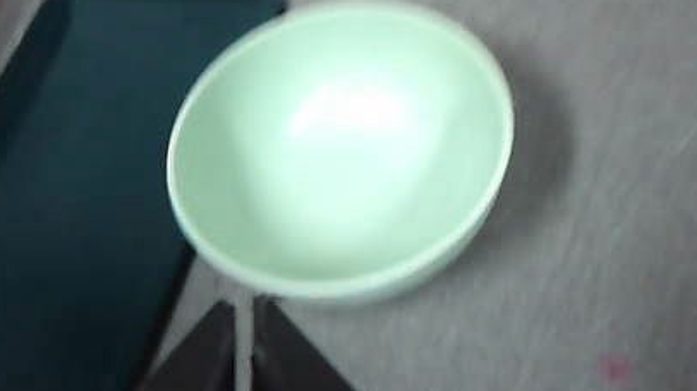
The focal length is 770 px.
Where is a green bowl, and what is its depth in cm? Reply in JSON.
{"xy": [342, 148], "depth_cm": 36.9}
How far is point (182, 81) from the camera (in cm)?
41.7
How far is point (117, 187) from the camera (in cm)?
39.0
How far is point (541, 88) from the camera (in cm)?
35.2
